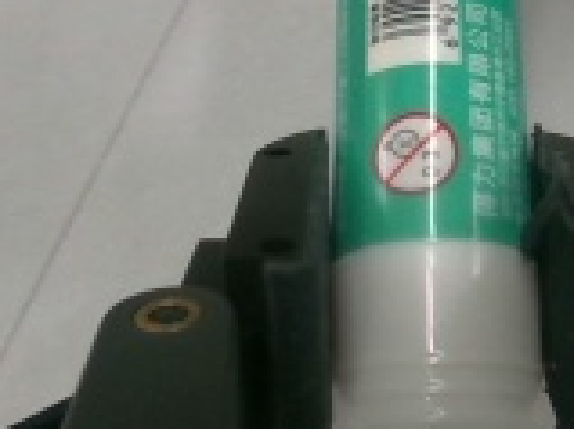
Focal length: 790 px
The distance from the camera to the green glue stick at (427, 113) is 8.3 cm.
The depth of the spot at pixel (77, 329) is 14.1 cm.
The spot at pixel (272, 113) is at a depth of 15.4 cm.
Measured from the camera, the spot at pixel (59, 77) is 15.7 cm away.
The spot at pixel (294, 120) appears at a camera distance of 15.4 cm.
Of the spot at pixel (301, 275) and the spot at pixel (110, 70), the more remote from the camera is the spot at pixel (110, 70).
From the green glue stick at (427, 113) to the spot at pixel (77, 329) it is 8.3 cm.
